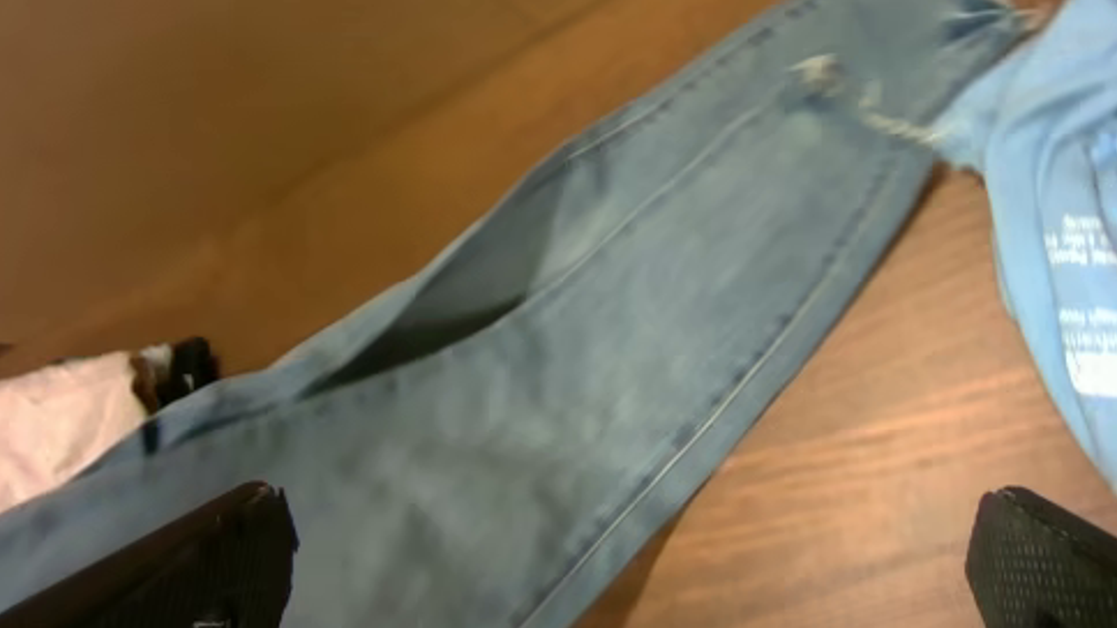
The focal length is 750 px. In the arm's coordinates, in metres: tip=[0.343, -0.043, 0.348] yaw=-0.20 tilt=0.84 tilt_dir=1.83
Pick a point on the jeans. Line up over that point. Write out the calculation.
Jeans: at (490, 428)
Going straight down, the gripper lands at: (931, 493)
Offset right in the image ≈ -0.284 m
Offset up in the image ≈ 0.041 m
Image right, in the arm's axes = (cos(yaw), sin(yaw)) = (cos(-0.20), sin(-0.20)) = (0.980, -0.199)
Image up, in the arm's axes = (-sin(yaw), cos(yaw)) = (0.199, 0.980)
Move = offset right · image right + offset up · image up = -0.284 · (0.980, -0.199) + 0.041 · (0.199, 0.980) = (-0.270, 0.097) m
New position = tip + move = (0.343, -0.043) + (-0.270, 0.097) = (0.073, 0.054) m
Distance to move = √((-0.270)² + 0.097²) = 0.287 m
Already lined up (within 0.02 m)? 0.287 ≥ 0.02, so no
